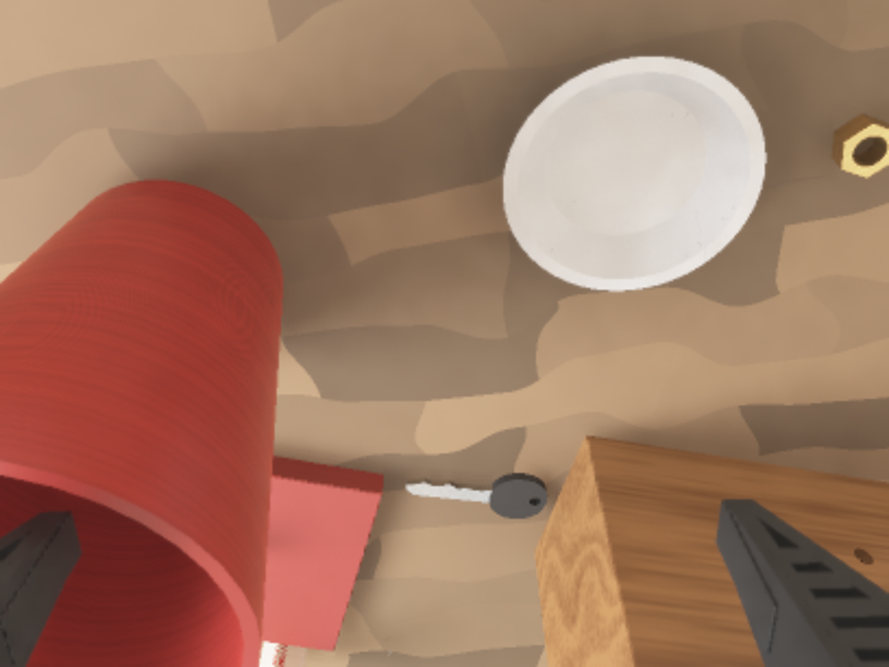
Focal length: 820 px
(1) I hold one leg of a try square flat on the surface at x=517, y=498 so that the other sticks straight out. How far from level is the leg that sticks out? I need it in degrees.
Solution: 89
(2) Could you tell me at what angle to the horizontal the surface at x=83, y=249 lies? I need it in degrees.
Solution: 83
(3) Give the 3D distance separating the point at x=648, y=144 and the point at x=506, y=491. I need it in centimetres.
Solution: 13.1
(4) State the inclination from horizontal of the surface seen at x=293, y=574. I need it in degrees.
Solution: 0
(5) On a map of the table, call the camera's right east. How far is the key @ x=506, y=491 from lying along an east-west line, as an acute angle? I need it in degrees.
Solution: 18
